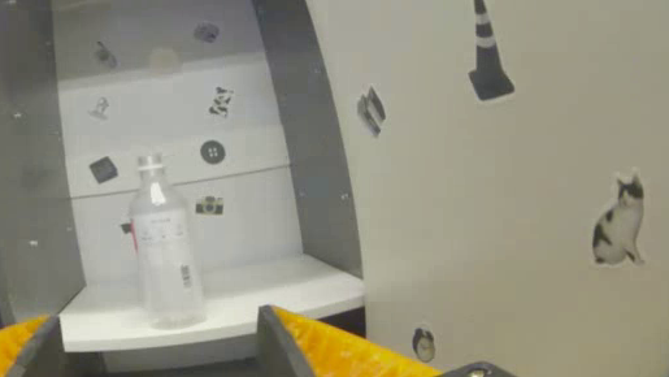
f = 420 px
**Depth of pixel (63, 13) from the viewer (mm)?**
552 millimetres

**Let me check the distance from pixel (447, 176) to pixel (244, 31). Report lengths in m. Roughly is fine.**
0.54 metres

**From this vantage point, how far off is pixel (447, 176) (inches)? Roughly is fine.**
11 inches

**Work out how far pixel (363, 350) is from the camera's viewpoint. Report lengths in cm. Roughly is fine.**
13 centimetres

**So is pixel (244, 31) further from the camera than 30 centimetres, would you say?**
yep

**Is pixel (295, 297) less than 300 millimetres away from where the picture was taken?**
nope

